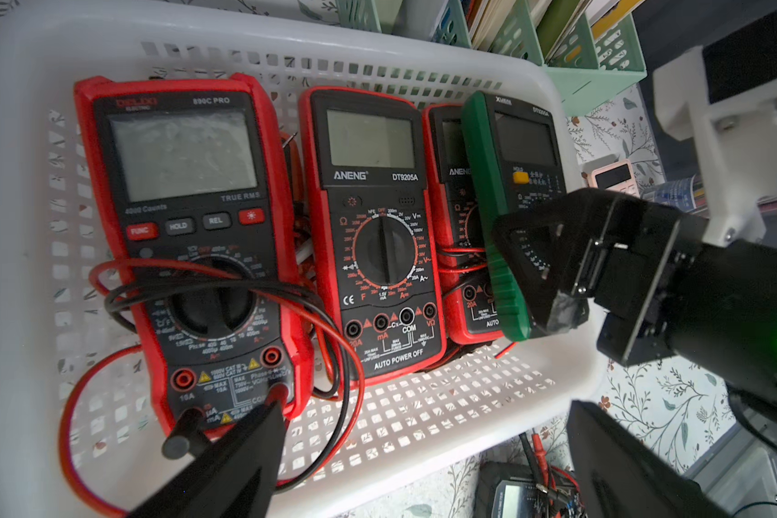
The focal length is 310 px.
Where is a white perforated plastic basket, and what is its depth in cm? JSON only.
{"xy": [432, 418], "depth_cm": 21.1}
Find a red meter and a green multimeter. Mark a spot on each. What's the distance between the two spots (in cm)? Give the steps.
Red meter: pixel (378, 284), depth: about 20.4 cm
Green multimeter: pixel (510, 140), depth: about 23.6 cm
Difference across the image: about 14.0 cm
Depth difference = 23.6 - 20.4 = 3.2 cm
Straight-line distance = sqrt(difference across the image^2 + depth difference^2) = sqrt(14.0^2 + 3.2^2) = 14.4 cm
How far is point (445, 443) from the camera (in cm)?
18.9
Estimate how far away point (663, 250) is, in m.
0.130
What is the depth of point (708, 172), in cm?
13.8
